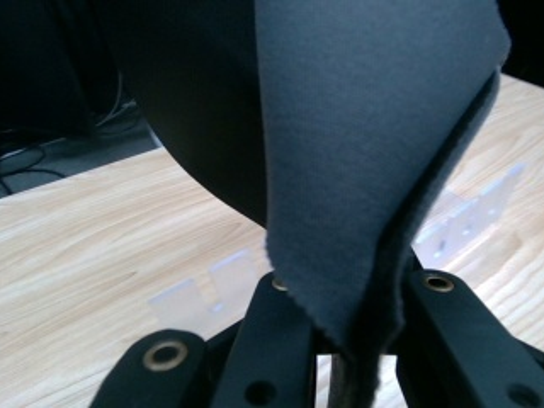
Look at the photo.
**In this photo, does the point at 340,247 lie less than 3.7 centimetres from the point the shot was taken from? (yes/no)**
no

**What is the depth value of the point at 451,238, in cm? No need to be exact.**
approx. 33 centimetres

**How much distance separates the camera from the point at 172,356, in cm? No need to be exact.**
approx. 6 centimetres

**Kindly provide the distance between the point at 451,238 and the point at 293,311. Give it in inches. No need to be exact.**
approx. 12 inches

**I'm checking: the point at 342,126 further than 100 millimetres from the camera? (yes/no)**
no

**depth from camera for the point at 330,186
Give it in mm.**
approx. 65 millimetres

